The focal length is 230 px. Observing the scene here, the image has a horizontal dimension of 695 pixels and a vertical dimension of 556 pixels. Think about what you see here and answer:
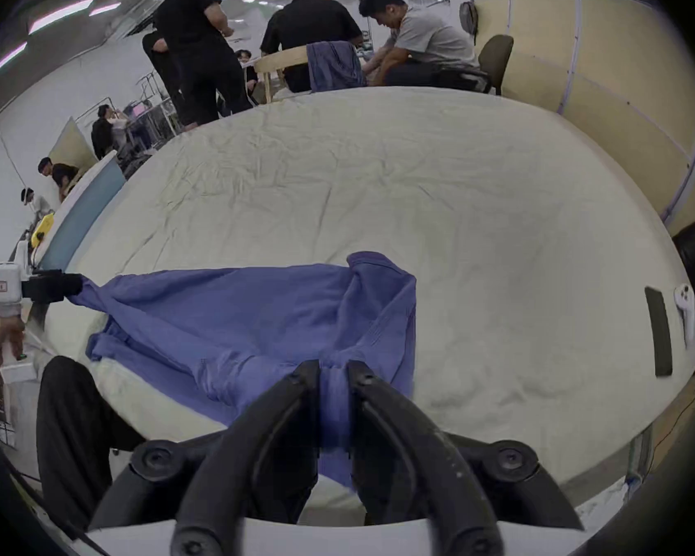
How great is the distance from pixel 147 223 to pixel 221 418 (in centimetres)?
51.7

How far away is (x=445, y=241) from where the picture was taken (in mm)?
276

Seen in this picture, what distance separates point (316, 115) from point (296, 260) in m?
0.552

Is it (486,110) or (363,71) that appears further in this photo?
(363,71)

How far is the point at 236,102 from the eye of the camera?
103.9 centimetres

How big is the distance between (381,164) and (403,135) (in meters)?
0.138

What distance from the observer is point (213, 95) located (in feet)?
3.248

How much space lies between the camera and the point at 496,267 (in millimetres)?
245

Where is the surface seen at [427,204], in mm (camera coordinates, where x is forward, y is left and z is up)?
(315, -117, 105)

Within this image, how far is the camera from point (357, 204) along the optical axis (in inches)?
13.11

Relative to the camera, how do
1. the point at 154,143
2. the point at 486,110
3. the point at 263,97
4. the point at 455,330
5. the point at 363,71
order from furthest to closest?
the point at 154,143 > the point at 263,97 > the point at 363,71 > the point at 486,110 > the point at 455,330

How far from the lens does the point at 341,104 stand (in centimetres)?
62.2

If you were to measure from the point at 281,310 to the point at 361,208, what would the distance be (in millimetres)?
185

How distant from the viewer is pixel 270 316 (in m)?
0.240

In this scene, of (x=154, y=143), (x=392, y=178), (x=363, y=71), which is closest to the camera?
(x=392, y=178)

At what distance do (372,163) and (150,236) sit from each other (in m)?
0.501

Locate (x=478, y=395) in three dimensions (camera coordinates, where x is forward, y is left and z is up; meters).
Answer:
(0.179, -0.121, -0.110)

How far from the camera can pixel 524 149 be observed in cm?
38.4

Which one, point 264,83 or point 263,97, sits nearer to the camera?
point 264,83

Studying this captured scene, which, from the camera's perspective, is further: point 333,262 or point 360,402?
point 333,262

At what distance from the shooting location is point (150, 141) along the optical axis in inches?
89.47

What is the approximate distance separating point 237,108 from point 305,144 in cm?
110.4

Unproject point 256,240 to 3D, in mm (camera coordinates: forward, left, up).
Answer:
(323, 134, 54)
